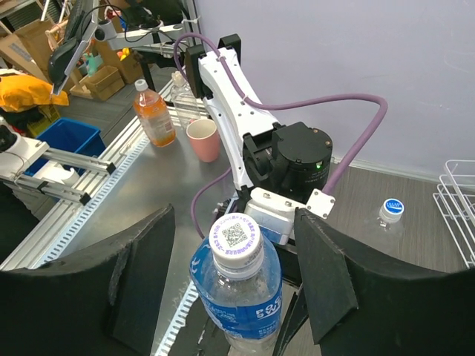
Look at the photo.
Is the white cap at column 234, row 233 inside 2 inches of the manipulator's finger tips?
Yes.
